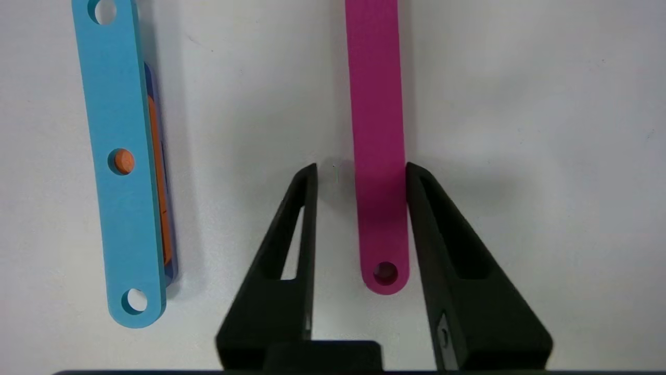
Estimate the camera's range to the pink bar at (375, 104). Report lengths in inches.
roughly 4.5 inches
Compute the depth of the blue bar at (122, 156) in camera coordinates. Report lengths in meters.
roughly 0.119 meters
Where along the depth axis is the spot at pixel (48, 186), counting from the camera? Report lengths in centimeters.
roughly 13.0 centimeters
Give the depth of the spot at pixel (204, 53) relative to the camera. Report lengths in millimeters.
roughly 124 millimeters
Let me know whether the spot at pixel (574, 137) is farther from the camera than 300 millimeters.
no
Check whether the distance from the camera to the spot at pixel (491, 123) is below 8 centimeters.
no
